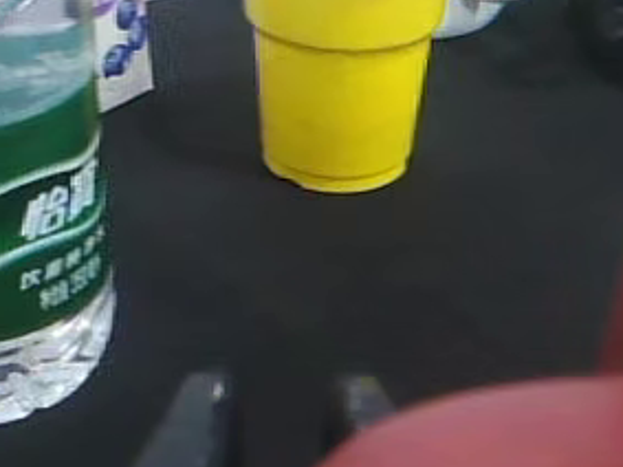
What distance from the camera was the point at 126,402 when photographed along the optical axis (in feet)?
0.825

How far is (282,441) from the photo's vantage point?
0.243 meters

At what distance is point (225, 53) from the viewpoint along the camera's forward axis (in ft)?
1.387

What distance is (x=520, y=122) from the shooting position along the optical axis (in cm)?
38.0

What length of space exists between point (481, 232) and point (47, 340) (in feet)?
0.448

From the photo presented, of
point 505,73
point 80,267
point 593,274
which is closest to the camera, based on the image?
point 80,267

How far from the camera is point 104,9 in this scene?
1.163 ft

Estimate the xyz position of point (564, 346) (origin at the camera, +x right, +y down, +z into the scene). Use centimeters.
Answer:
(6.2, 2.8, 27.5)

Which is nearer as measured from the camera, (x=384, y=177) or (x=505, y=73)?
(x=384, y=177)

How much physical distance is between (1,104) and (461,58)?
0.839ft

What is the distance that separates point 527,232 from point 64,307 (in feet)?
0.473

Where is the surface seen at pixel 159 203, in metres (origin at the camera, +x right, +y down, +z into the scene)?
(-0.046, -0.009, 0.325)

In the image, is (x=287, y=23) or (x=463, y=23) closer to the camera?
(x=287, y=23)

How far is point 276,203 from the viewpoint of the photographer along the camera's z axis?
0.327m

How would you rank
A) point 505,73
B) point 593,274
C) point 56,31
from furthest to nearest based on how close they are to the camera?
point 505,73
point 593,274
point 56,31

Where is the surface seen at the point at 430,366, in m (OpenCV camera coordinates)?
(0.029, 0.032, 0.266)

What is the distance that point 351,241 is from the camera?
0.311 metres

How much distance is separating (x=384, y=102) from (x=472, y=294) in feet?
0.218

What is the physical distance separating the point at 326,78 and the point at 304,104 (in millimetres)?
12

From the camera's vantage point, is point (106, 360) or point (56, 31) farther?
point (106, 360)

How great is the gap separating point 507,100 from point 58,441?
221mm

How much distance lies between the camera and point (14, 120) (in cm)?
20.8

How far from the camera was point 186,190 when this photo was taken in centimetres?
33.3
